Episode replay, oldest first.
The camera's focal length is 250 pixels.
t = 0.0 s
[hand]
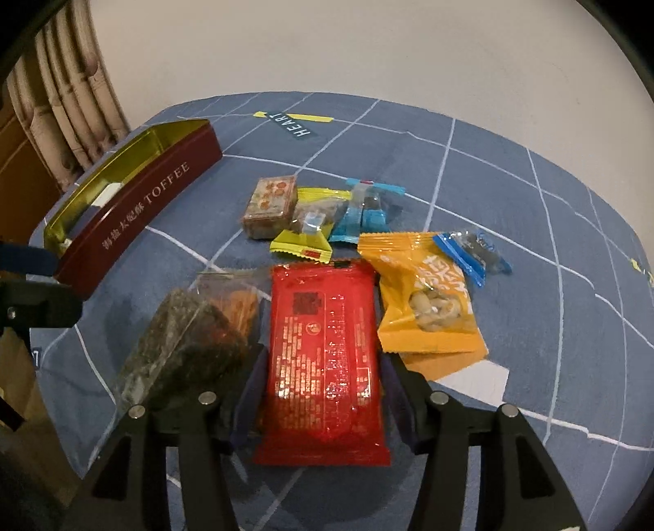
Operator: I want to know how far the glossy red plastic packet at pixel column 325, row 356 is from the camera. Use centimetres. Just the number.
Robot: 11.5
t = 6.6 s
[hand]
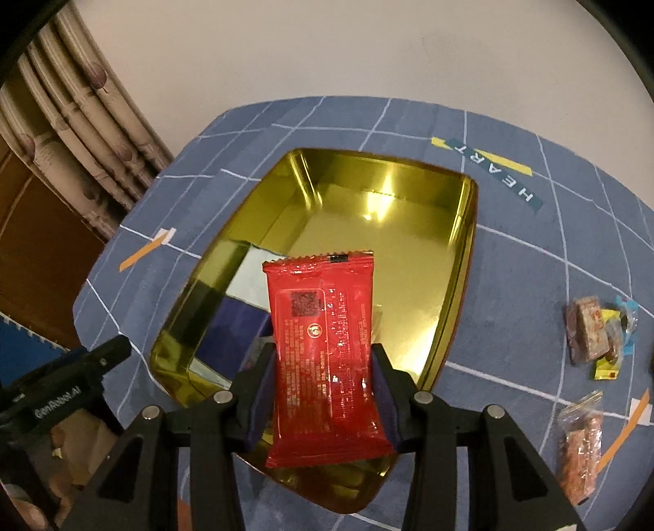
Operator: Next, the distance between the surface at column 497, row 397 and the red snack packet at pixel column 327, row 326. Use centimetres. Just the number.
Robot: 13.2
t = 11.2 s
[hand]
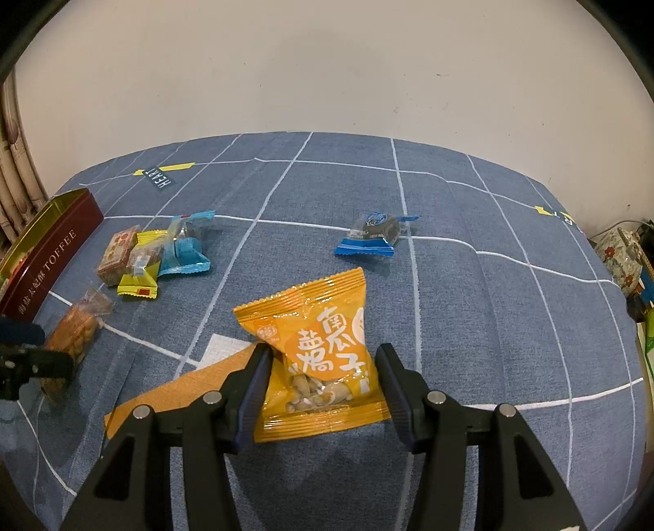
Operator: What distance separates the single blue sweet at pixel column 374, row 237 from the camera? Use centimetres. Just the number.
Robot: 16.2
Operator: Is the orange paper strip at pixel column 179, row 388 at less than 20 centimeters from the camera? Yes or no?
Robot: yes
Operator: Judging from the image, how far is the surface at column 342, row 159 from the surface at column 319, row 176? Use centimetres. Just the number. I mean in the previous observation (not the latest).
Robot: 4.1
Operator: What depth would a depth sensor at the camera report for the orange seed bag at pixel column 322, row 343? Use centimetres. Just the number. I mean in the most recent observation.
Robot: 10.8
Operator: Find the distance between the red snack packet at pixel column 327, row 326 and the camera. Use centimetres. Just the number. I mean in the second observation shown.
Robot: 11.9
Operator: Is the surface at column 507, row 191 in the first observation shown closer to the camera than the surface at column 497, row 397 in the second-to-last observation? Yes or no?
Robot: no
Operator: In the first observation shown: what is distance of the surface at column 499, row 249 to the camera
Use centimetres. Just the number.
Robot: 15.7
